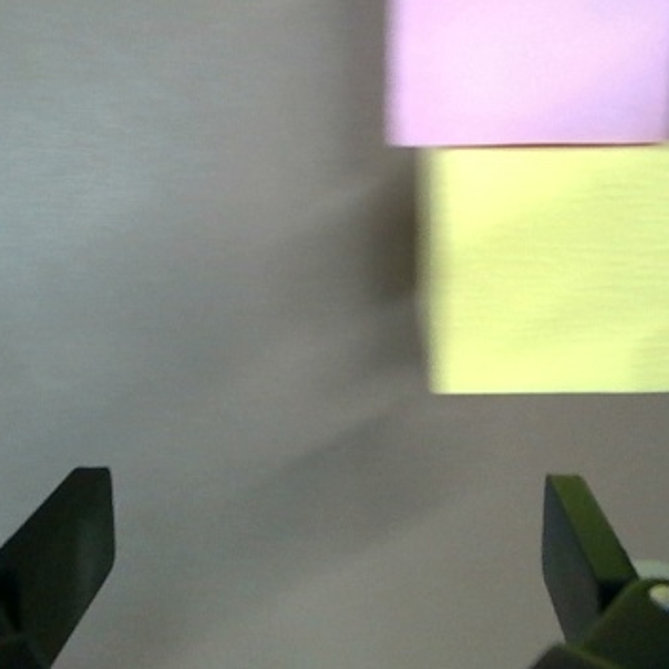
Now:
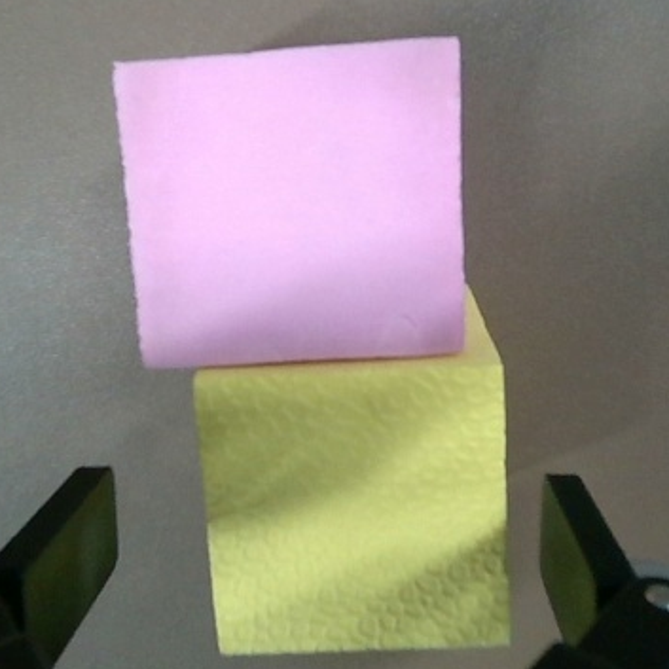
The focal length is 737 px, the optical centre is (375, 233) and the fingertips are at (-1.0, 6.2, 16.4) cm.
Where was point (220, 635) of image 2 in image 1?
[441, 379]
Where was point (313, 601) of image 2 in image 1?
[523, 353]
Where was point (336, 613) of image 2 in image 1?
[541, 362]
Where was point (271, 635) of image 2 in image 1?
[485, 380]
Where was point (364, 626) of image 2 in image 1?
[563, 373]
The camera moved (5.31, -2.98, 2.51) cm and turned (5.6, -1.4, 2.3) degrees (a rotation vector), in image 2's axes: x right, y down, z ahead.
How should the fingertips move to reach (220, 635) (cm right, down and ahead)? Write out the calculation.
Same point in image 1: (441, 379)
Lens distortion: small
Without the rotation = (441, 379) rotated by (-5.6, 1.4, -2.3) degrees = (468, 453)
Disparity in x = 468 - 220 = 248 px
Pixels from centre = 468 - 375 = 93 px
Depth = (focal length · move right - pixels from centre · move ahead) / disparity = (737 · 5.31 - 93 · 2.51) / 248 = (3913.47 - 233.43) / 248 = 3680.04 / 248 = 14.8 cm
Right of the camera = (x - centre x) · depth / focal length = (220 - 375) · 14.8 / 737 = -3.1 cm
Down from the camera = (y - centre y) · depth / focal length = (635 - 233) · 14.8 / 737 = 8.1 cm
From the fingertips = (right, down, depth) - fingertips = (-3.1, 8.1, 14.8) - (-1.0, 6.2, 16.4) = (-2.1, 1.9, -1.6) cm
Between the fingers? maybe
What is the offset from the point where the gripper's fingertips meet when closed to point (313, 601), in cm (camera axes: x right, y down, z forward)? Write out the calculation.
Same point in image 1: (523, 353)
Lens distortion: small
Without the rotation = (523, 353) rotated by (-5.6, 1.4, -2.3) degrees = (551, 423)
Disparity in x = 551 - 313 = 238 px
Pixels from centre = 551 - 375 = 176 px
Depth = (focal length · move right - pixels from centre · move ahead) / disparity = (737 · 5.31 - 176 · 2.51) / 238 = (3913.47 - 441.76) / 238 = 3471.71 / 238 = 14.6 cm
Right of the camera = (x - centre x) · depth / focal length = (313 - 375) · 14.6 / 737 = -1.2 cm
Down from the camera = (y - centre y) · depth / focal length = (601 - 233) · 14.6 / 737 = 7.3 cm
From the fingertips = (right, down, depth) - fingertips = (-1.2, 7.3, 14.6) - (-1.0, 6.2, 16.4) = (-0.2, 1.1, -1.8) cm
Between the fingers? yes
